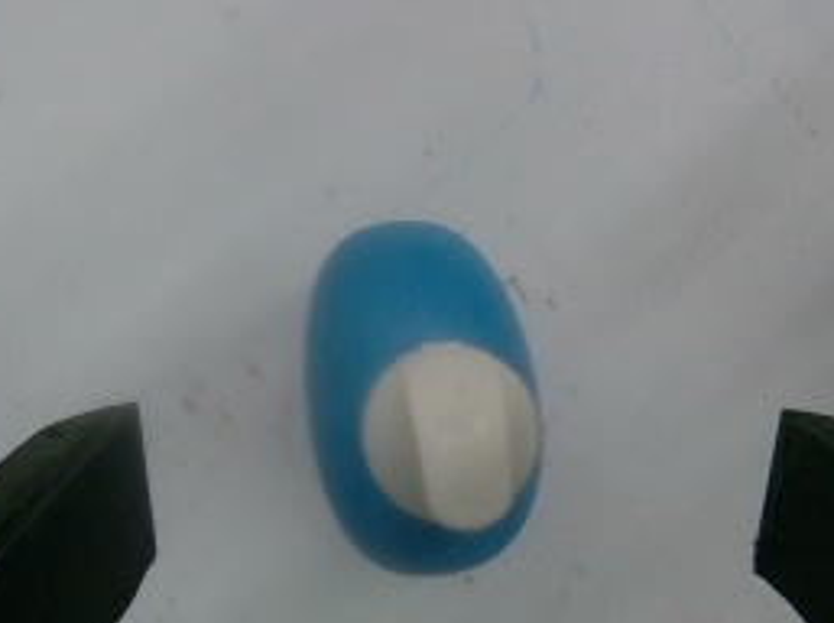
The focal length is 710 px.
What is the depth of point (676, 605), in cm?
33.5
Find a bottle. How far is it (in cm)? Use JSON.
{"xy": [426, 345], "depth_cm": 14.3}
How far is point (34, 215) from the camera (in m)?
0.303
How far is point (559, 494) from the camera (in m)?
0.328
